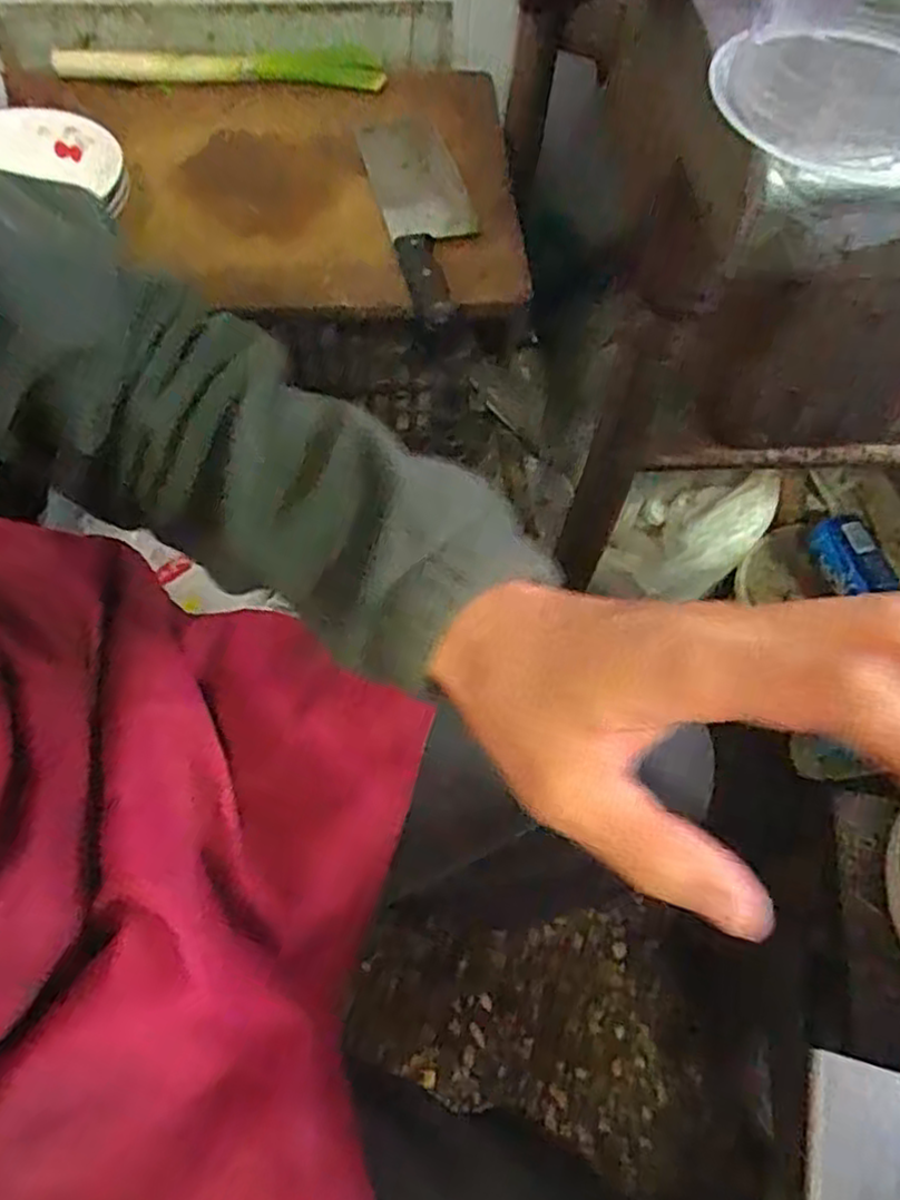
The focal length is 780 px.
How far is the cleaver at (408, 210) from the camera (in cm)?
67.6
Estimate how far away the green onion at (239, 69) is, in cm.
75.1
